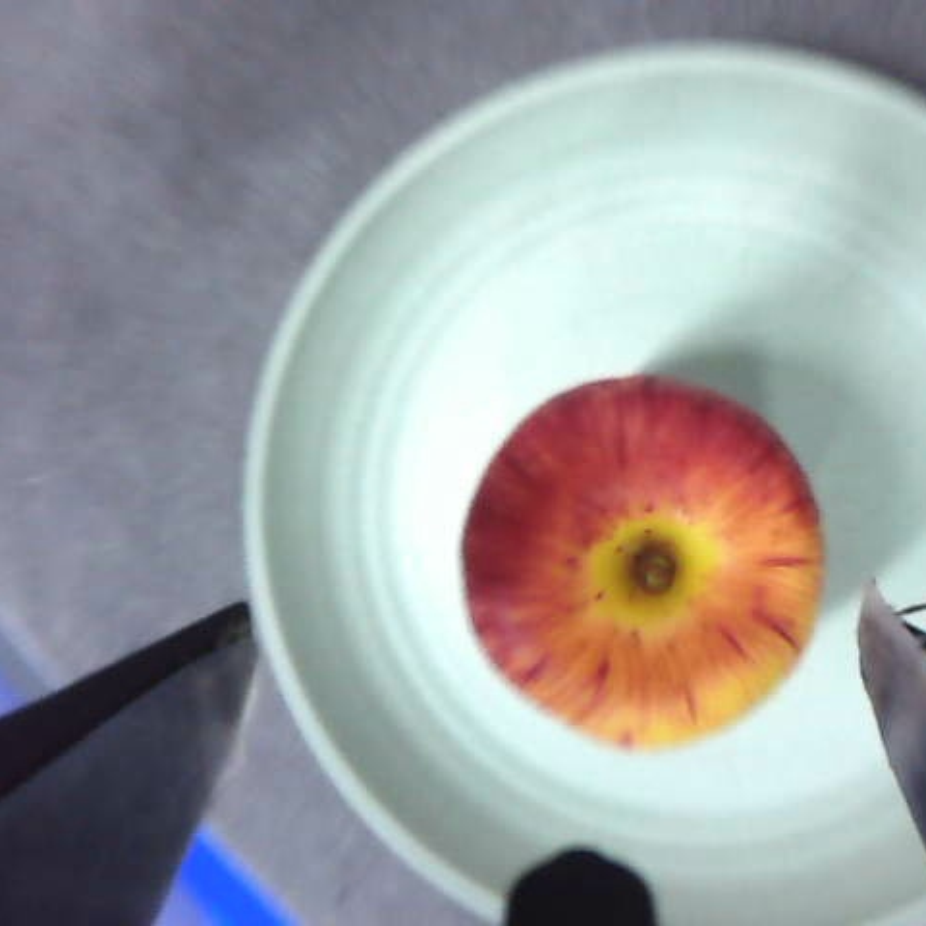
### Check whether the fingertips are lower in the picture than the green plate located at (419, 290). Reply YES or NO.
YES

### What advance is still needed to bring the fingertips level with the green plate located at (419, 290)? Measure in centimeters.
9.9 cm

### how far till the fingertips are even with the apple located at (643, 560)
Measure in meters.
0.020 m

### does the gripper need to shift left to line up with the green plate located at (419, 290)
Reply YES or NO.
YES

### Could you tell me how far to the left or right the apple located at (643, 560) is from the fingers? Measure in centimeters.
right 1.4 cm

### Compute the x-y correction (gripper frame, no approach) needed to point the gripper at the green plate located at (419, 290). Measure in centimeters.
left 3.6 cm and up 3.4 cm

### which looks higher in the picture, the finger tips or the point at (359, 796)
the finger tips

